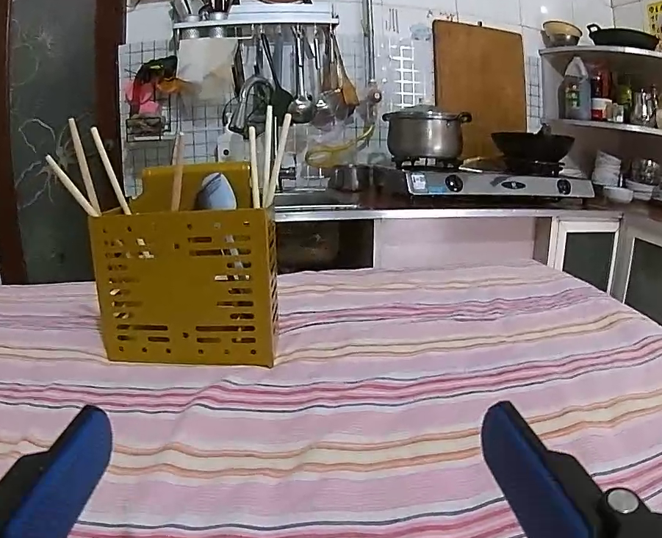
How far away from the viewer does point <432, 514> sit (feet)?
0.7 feet.
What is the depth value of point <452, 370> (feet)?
Close to 1.1 feet.
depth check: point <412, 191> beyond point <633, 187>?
Nope
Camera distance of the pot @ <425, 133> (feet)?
It's roughly 4.3 feet from the lens.
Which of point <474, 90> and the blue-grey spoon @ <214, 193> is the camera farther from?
Point <474, 90> sits farther back.
